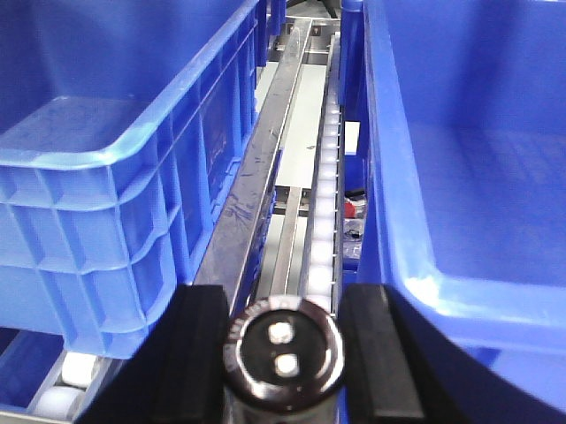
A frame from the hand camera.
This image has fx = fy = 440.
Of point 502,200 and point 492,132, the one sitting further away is point 492,132.
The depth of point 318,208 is 0.49 m.
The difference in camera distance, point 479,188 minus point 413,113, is -0.11 m.
